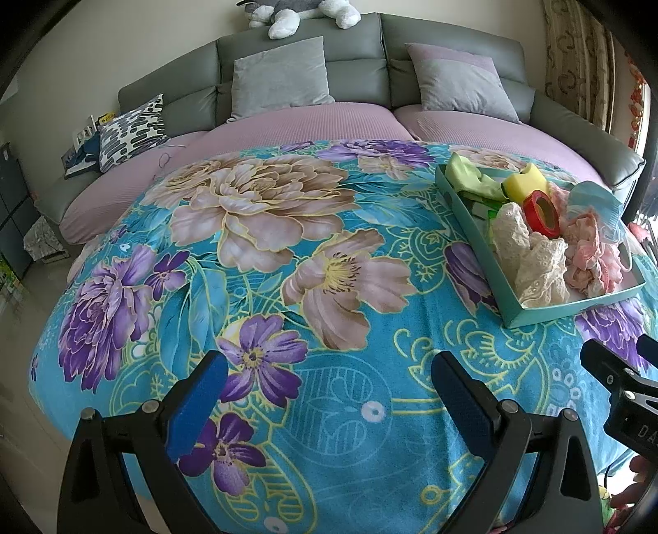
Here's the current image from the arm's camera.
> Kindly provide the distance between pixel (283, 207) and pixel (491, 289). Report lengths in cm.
It's about 24.8 centimeters.
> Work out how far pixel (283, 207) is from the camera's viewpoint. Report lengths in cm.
It's 29.8 centimeters away.
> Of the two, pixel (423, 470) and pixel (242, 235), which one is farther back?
That's pixel (242, 235).
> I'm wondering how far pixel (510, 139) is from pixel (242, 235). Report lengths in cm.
Around 72.5 centimeters.
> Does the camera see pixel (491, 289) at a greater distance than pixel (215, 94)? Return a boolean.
false
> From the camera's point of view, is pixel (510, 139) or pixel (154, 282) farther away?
Pixel (510, 139) sits farther back.
